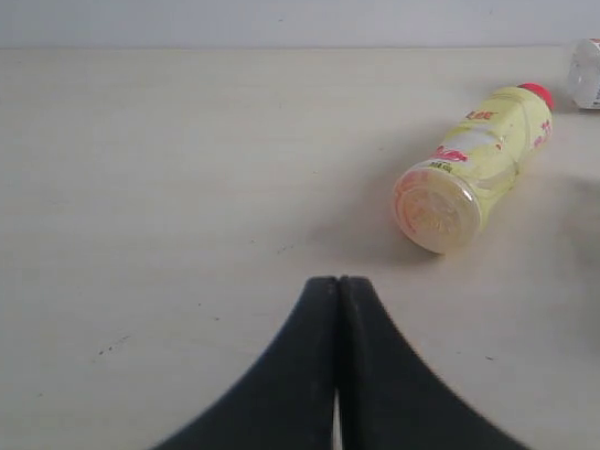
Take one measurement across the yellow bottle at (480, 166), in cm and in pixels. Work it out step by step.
Physical size ≈ 5.5 cm
Opposite edges: (448, 133), (505, 191)
Size in the image = √((505 − 448)² + (191 − 133)²) = 81 px
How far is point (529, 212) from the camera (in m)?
0.413
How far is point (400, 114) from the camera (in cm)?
53.7
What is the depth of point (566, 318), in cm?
33.0
